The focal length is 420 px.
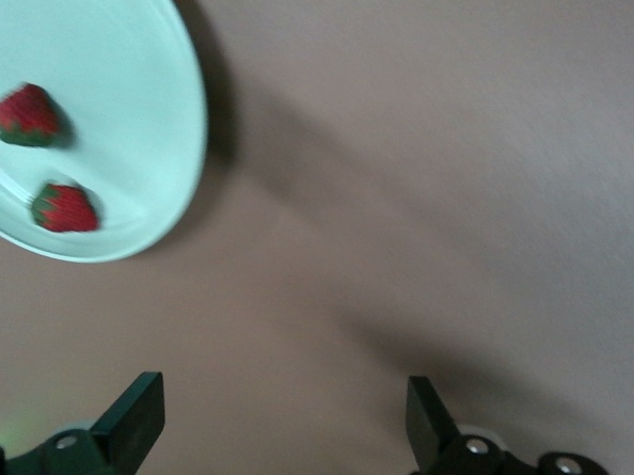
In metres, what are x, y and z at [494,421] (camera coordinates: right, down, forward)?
(0.129, 0.133, 0.298)

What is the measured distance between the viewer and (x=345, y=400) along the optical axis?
0.312 meters

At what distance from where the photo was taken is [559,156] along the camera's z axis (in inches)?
8.62

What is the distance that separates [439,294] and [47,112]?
26.0 cm

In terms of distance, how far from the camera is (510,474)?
0.100m

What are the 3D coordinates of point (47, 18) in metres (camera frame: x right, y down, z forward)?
(-0.149, -0.121, 0.227)

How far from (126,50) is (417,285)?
21.8 cm

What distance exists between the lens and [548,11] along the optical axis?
0.194m

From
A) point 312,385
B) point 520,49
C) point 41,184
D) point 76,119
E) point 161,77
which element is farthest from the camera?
point 312,385

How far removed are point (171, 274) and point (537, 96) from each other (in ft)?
0.813

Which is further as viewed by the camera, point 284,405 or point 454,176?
point 284,405

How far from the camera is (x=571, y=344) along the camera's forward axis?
0.263 m

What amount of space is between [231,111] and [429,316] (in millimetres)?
178

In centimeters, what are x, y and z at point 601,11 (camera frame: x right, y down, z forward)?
(13.0, -10.4, 19.2)

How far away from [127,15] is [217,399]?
27.6cm

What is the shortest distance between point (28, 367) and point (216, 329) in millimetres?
191

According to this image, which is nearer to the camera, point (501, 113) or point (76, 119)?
point (501, 113)

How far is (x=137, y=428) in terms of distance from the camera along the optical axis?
12.7 cm

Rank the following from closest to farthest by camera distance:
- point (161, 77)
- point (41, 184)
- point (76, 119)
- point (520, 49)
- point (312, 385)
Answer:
point (520, 49)
point (161, 77)
point (76, 119)
point (41, 184)
point (312, 385)

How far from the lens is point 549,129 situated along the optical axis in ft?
0.705

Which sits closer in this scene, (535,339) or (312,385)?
(535,339)

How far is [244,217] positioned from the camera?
0.859ft

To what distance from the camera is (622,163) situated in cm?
21.6
